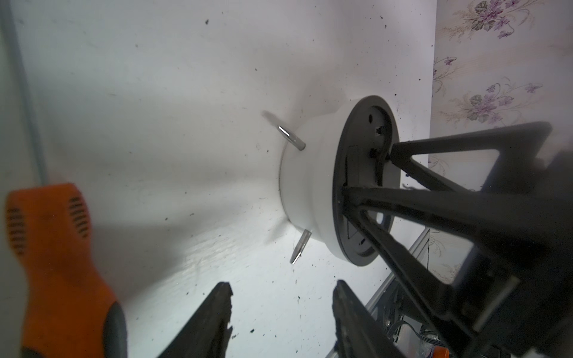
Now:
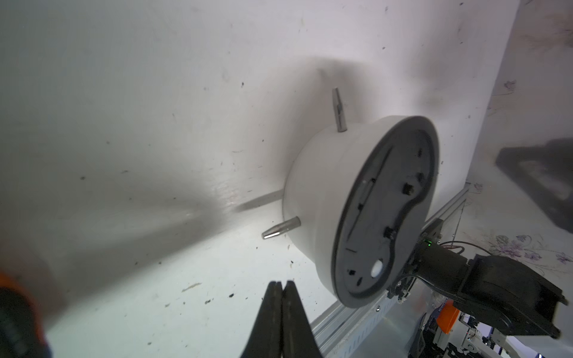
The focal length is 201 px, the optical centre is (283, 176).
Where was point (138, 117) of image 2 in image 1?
[207, 175]
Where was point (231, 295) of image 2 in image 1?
[252, 331]
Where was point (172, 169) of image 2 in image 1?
[221, 212]
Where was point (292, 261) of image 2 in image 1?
[299, 297]
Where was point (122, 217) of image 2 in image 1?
[185, 252]
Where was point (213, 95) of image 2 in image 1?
[251, 159]
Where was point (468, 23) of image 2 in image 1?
[402, 105]
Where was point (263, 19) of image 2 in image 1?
[281, 112]
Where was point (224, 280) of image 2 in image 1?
[248, 314]
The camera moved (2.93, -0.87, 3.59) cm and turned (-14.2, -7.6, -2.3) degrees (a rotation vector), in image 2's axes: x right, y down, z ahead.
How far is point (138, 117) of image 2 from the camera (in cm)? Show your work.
Same point in image 1: (207, 175)
Lens distortion: small
With the camera's turn undone = (207, 175) rotated by (14.2, 7.6, 2.3) degrees = (235, 123)
Shift in x = 235 - 138 = 97 px
Pixels from centre = 235 - 283 = -48 px
Depth = (focal length * move right - pixels from centre * move ahead) / shift = (201 * 2.93 - (-48) * 3.59) / 97 = (588.93 - (-172.32)) / 97 = 761.25 / 97 = 7.8 cm
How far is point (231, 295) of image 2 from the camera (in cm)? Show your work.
Same point in image 1: (252, 331)
Lens distortion: small, but non-square pixels can throw off triangulation
Depth by eye: about 13.4 cm
